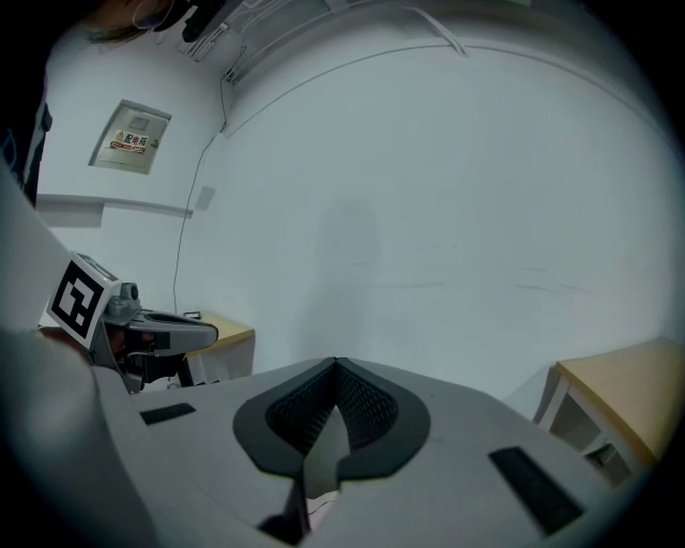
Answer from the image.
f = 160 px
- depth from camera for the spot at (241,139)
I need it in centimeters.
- 81.1 centimeters
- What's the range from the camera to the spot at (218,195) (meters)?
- 0.907 meters
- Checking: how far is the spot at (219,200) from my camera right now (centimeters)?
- 90.0 centimeters
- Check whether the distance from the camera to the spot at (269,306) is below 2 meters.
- yes
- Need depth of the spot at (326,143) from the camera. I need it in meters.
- 0.551 meters
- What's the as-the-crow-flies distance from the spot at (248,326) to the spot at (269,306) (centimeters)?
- 22.8 centimeters
